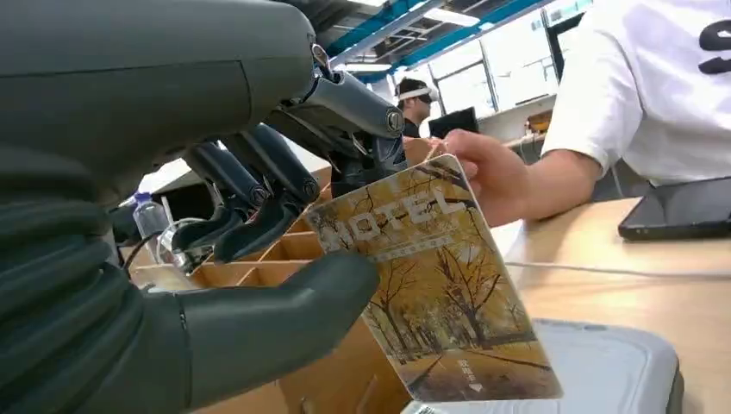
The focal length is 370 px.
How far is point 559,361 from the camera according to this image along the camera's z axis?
0.18 meters

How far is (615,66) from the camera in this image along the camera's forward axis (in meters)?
0.53

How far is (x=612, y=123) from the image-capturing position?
512mm

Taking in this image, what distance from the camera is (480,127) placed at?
2.81 metres

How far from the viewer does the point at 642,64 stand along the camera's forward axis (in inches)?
20.37
